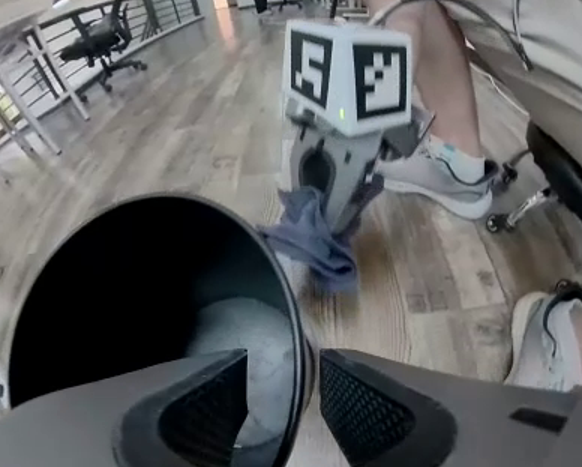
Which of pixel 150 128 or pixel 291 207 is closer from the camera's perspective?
pixel 291 207

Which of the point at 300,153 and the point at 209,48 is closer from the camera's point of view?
the point at 300,153

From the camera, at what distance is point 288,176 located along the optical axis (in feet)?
1.69

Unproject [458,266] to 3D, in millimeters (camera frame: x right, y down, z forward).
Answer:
(305, 58, 356)

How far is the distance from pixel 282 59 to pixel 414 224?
1156 millimetres

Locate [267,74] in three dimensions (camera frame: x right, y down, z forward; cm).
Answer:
(-10.4, -74.0, 92.7)

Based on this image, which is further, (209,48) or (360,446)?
(209,48)

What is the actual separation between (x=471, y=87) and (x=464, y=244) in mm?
289

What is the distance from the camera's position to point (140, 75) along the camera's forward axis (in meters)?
1.40

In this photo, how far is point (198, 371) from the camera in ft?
0.22

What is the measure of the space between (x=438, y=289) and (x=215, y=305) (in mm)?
356

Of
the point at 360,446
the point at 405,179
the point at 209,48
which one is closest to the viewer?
the point at 360,446

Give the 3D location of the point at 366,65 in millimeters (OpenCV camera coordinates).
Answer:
(46, -103, 117)

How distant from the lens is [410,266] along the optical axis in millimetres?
368

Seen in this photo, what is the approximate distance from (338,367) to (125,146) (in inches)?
39.40

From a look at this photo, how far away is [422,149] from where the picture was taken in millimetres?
401

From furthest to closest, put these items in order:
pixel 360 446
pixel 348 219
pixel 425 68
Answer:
pixel 425 68 > pixel 348 219 > pixel 360 446

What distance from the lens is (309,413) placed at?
259 millimetres

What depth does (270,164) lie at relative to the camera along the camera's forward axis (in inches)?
21.42

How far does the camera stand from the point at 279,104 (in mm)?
729

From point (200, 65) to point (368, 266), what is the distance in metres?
1.57

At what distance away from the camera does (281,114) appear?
684 millimetres

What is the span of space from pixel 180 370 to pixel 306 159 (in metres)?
0.21
